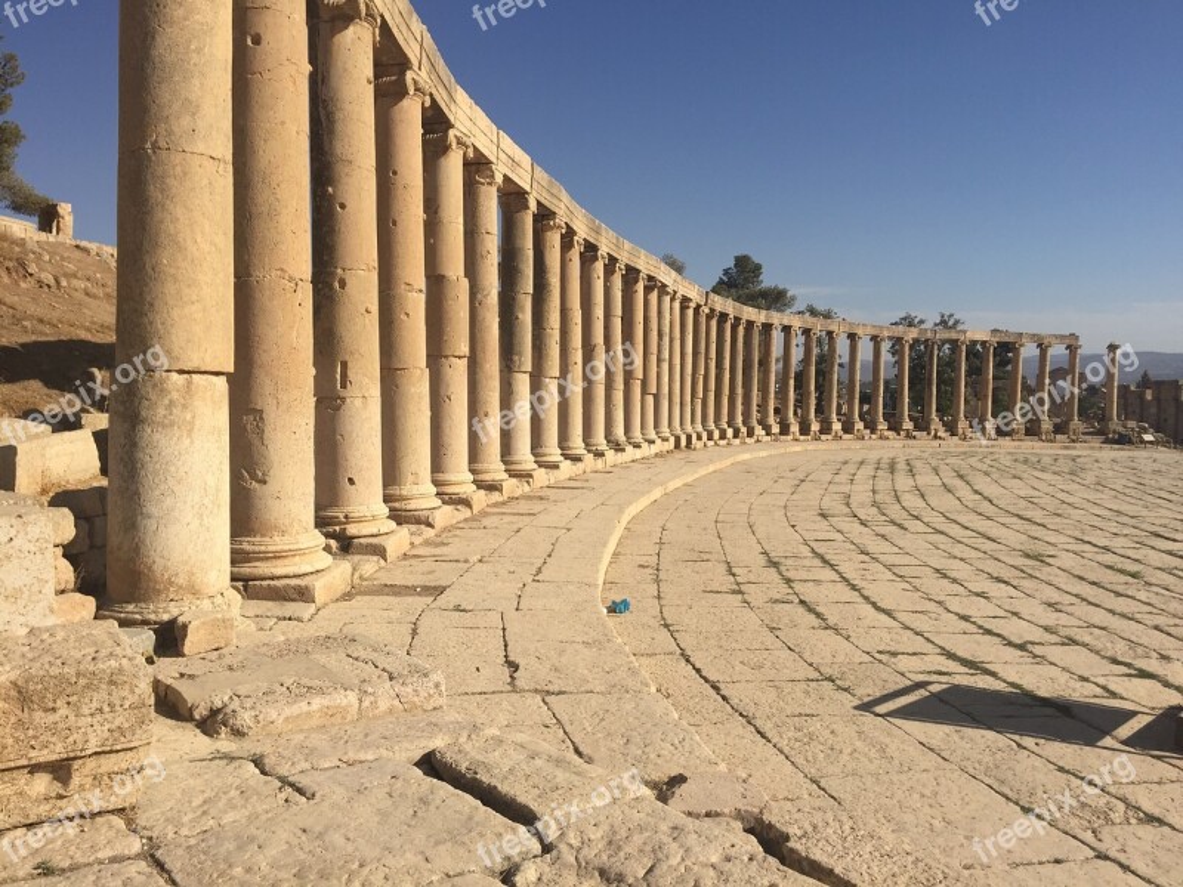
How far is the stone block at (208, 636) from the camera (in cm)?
543.4
